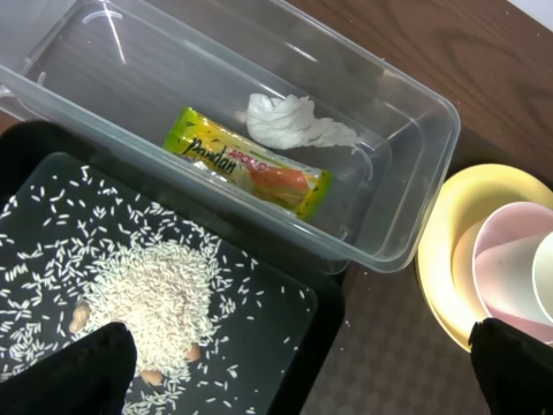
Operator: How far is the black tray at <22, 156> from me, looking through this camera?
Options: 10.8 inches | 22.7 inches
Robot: 10.8 inches
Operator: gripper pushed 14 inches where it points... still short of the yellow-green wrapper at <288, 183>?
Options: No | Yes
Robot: No
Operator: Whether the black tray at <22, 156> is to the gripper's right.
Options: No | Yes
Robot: No
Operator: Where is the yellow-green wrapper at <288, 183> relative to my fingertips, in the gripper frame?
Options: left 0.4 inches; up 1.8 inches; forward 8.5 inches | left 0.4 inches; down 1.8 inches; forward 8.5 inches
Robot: left 0.4 inches; down 1.8 inches; forward 8.5 inches
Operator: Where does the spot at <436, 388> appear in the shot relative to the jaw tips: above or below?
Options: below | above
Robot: below
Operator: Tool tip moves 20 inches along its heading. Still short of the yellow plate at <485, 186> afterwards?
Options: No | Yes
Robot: No
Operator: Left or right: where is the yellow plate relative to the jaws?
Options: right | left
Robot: right
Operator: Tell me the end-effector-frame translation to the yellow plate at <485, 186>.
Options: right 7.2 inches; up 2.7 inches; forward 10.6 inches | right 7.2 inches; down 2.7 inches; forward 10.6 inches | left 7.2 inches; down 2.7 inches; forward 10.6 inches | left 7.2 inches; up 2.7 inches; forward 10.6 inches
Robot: right 7.2 inches; down 2.7 inches; forward 10.6 inches
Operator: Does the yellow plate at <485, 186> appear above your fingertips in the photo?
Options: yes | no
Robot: yes
